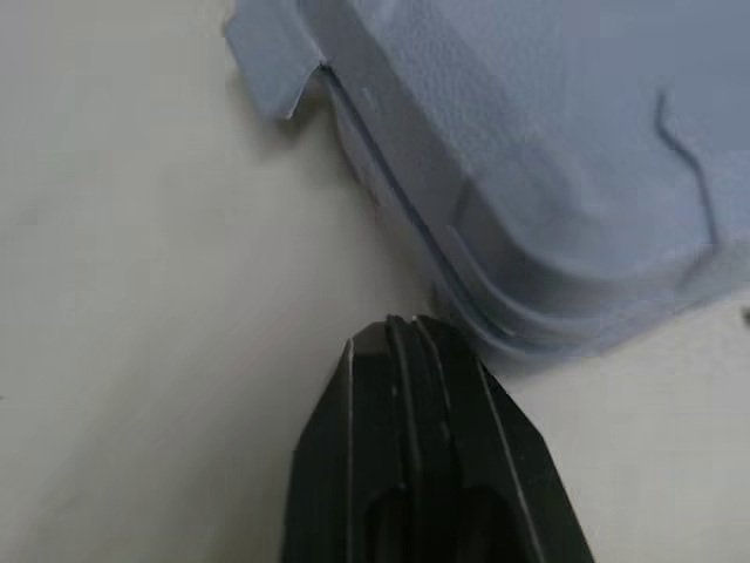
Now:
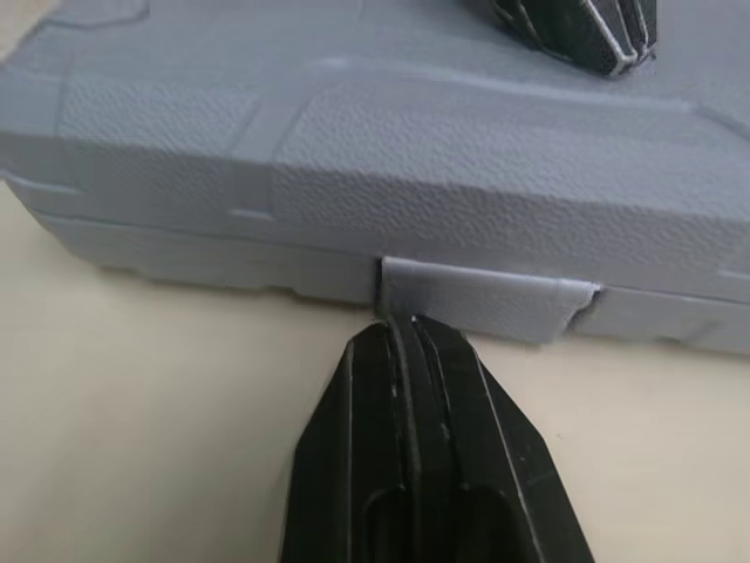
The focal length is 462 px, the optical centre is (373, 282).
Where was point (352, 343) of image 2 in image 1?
on the gripper
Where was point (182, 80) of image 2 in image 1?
out of view
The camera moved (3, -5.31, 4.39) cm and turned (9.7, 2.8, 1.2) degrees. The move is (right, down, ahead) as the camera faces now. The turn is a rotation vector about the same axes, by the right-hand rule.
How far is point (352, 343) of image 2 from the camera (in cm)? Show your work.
In image 1: it moves with the camera, so can't triangulate
Depth ≈ 7.5 cm
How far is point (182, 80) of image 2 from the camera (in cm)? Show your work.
In image 1: out of view, so can't triangulate
Depth ≈ 7.9 cm
